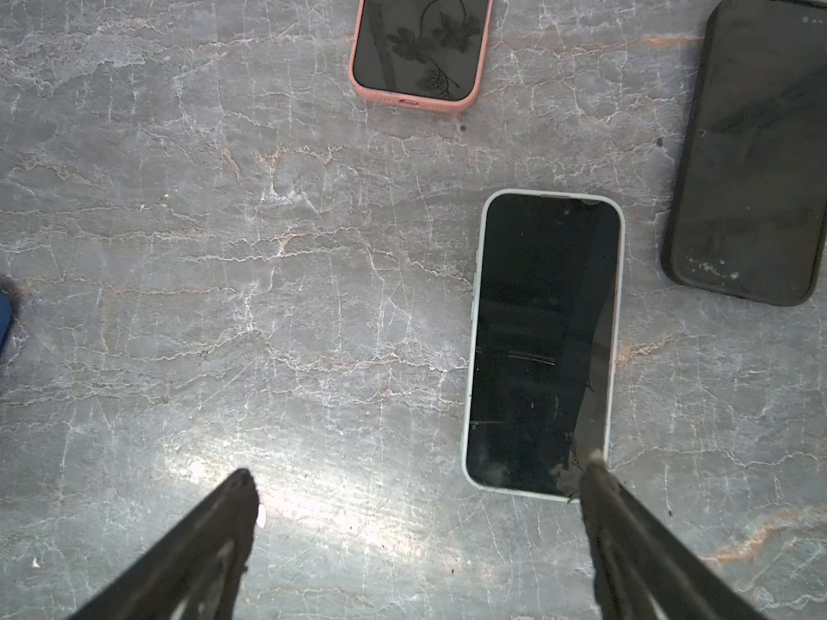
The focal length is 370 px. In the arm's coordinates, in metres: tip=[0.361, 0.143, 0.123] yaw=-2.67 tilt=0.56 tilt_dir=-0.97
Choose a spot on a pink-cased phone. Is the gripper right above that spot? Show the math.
Pink-cased phone: pixel (374, 94)
Spot straight below the gripper: (427, 395)
Error right in the image: about -0.029 m
Error up in the image: about 0.157 m
Image right, in the arm's axes = (cos(yaw), sin(yaw)) = (cos(-2.67), sin(-2.67)) = (-0.891, -0.454)
Image up, in the arm's axes = (-sin(yaw), cos(yaw)) = (0.454, -0.891)
Move = error right * image right + error up * image up = -0.029 * (-0.891, -0.454) + 0.157 * (0.454, -0.891) = (0.097, -0.127) m
New position = tip + move = (0.361, 0.143) + (0.097, -0.127) = (0.458, 0.016) m
Distance to move = sqrt(0.097^2 + (-0.127)^2) = 0.160 m
Lined up (within 0.02 m)? 0.160 >= 0.02, so no
